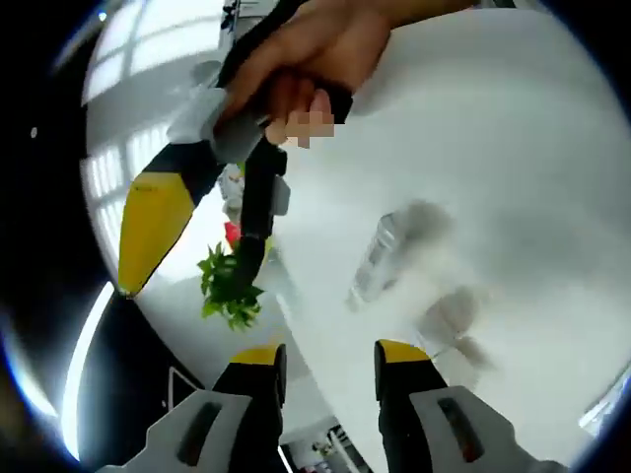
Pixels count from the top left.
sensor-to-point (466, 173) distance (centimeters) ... 9.2
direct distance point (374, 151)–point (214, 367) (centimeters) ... 363.7
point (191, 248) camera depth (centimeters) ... 191.4
